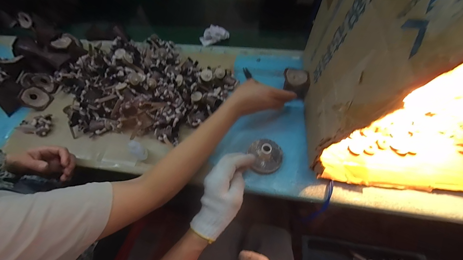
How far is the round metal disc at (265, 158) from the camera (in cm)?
42.3
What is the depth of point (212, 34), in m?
0.630
